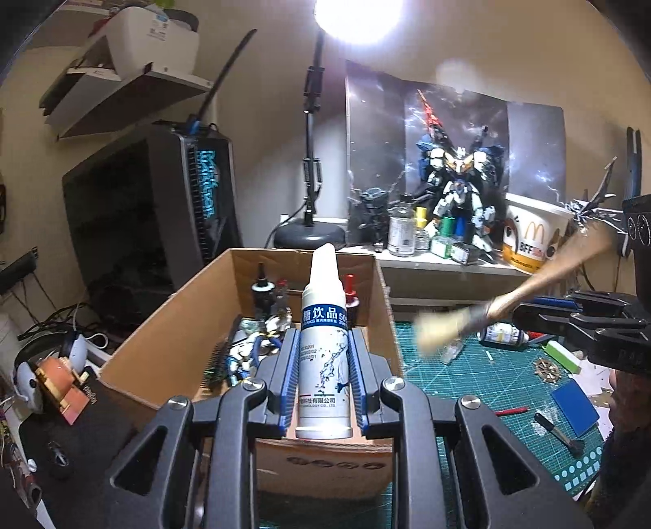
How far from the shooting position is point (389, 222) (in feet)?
1.512

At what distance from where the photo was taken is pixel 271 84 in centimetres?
47.2

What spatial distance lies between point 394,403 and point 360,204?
1.403ft

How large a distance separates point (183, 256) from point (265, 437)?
41.3 centimetres

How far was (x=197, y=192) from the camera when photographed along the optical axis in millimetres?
375

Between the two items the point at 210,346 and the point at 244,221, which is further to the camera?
the point at 244,221

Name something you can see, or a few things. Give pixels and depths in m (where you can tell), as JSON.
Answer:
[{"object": "white squeeze bottle", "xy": [324, 358], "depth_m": 0.104}, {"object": "open cardboard box", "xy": [171, 338], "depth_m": 0.269}, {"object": "blue card", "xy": [576, 407]}, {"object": "robot model", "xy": [460, 204], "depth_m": 0.421}, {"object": "paper bucket", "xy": [533, 240], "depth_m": 0.357}, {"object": "blurred brush", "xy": [509, 301], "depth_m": 0.140}]

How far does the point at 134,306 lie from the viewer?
2.028ft

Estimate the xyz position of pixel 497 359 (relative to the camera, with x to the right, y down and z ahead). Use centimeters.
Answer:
(32.7, 16.4, 37.4)

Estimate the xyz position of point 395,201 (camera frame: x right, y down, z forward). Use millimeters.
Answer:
(131, -133, 440)

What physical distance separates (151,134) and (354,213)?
0.403 meters

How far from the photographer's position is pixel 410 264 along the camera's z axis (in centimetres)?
43.7

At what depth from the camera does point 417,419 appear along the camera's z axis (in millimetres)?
62

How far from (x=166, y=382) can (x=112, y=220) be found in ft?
1.867

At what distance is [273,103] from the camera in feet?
1.620

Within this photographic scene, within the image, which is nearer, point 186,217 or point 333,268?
point 333,268

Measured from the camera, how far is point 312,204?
489 millimetres

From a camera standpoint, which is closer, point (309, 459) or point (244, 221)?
point (309, 459)
